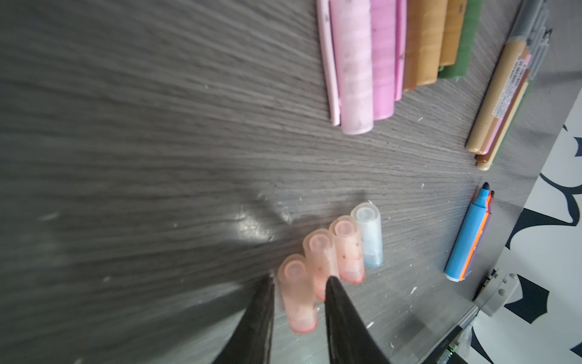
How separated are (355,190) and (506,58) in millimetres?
165

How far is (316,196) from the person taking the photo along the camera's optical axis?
97 mm

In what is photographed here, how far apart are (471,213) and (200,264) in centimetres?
28.8

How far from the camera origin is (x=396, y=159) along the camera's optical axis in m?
0.12

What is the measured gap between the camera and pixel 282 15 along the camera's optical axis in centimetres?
6.4

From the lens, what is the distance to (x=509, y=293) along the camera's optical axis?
0.44 meters

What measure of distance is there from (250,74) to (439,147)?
151 millimetres

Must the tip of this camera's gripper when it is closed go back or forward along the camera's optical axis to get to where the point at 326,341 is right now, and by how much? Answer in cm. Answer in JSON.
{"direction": "forward", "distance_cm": 5.3}

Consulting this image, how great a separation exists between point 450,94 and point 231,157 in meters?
0.15

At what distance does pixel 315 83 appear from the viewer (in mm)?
78

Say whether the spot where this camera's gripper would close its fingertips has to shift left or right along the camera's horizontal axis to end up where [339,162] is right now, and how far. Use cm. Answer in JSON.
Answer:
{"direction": "right", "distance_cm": 2.1}

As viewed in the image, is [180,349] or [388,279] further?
[388,279]

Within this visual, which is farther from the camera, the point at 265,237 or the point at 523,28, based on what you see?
the point at 523,28

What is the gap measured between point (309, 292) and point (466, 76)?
16.8 centimetres

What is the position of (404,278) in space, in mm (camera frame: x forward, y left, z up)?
(195, -102, -94)

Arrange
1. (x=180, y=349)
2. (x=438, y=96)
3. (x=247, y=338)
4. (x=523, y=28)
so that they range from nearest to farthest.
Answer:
(x=247, y=338) → (x=180, y=349) → (x=438, y=96) → (x=523, y=28)

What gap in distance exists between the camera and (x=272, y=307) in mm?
89

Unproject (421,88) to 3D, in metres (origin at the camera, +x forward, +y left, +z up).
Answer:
(0.116, -0.070, 0.046)

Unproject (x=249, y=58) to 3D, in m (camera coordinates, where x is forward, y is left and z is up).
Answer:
(0.063, 0.015, 0.033)

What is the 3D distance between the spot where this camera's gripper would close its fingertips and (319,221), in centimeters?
3.2

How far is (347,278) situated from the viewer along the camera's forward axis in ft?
0.37

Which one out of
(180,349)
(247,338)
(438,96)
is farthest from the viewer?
(438,96)

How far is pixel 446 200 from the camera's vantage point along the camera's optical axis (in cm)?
19.5

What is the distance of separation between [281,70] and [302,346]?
5.91 inches

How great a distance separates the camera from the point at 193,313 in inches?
3.12

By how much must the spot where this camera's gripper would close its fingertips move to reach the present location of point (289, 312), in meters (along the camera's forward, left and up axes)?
(0.003, 0.003, -0.011)
